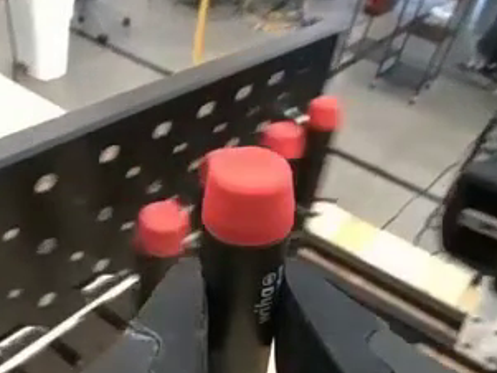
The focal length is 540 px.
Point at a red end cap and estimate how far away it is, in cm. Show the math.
Pixel: (281, 136)
Edges: (263, 140), (304, 140)
Size in pixels = 304 − 263 = 41 px
Real size ≈ 1.6 cm
Depth = focal length × real size / size in pixels = 540 × 1.6 / 41 = 21.1 cm
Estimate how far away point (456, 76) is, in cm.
415.3
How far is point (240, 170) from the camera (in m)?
0.087
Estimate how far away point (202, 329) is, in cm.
7.6
